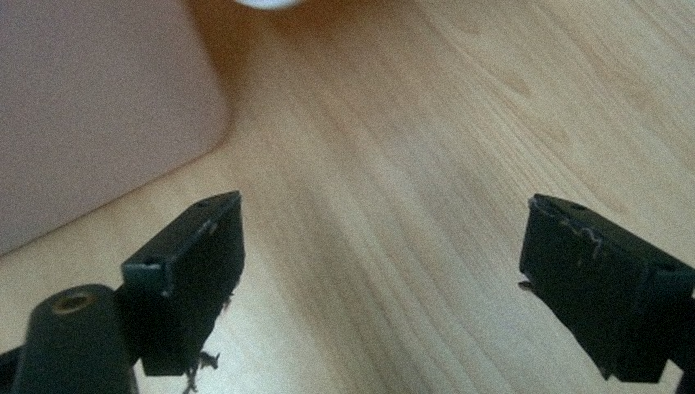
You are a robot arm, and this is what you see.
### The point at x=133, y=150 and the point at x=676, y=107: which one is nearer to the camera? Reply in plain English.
The nearer one is the point at x=133, y=150.

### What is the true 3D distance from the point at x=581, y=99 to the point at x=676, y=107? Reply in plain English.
Looks like 5.9 cm.

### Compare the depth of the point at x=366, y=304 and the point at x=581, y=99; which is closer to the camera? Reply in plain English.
The point at x=366, y=304.

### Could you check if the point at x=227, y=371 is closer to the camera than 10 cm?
no

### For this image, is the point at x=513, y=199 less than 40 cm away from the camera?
yes

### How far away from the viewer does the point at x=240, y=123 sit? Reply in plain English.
18.6 cm, roughly.

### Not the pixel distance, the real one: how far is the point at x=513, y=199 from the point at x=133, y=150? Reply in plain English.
About 18.2 cm, straight-line.

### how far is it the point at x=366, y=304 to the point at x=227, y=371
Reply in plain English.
Around 6.8 cm.

